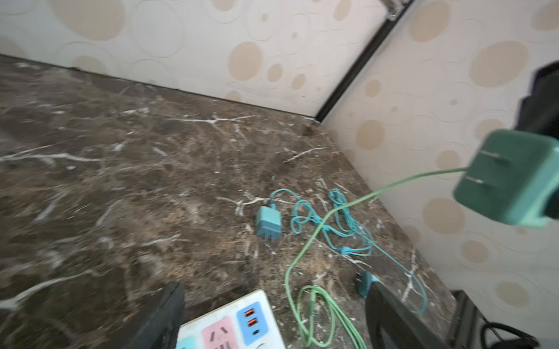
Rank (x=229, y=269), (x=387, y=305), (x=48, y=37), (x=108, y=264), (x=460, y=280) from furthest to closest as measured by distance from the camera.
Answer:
(x=460, y=280), (x=48, y=37), (x=229, y=269), (x=108, y=264), (x=387, y=305)

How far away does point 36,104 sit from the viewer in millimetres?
304

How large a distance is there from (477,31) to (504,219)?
2.426ft

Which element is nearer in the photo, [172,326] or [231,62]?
[172,326]

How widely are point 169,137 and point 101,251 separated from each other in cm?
22.0

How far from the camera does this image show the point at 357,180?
28.27 inches

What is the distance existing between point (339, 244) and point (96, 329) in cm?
40.9

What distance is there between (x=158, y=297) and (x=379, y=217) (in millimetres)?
660

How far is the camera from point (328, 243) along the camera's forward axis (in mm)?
450

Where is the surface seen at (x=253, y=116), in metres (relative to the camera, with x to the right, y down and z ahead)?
(-0.077, -0.162, 0.624)

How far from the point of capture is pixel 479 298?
24.21 inches

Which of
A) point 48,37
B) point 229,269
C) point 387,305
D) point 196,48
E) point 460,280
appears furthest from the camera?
point 460,280

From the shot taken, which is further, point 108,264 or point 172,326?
point 108,264

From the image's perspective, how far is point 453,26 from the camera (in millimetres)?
611

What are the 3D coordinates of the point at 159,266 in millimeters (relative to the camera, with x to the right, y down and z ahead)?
(-151, 108, 262)

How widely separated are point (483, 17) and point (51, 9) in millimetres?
955

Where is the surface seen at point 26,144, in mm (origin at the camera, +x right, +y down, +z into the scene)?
(-331, -37, 265)

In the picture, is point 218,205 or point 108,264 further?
point 218,205

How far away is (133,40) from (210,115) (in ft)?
0.659

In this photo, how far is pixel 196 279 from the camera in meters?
0.275

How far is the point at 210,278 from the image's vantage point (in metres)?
0.285

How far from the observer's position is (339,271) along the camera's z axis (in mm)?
420

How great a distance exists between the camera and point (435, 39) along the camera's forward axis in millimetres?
642
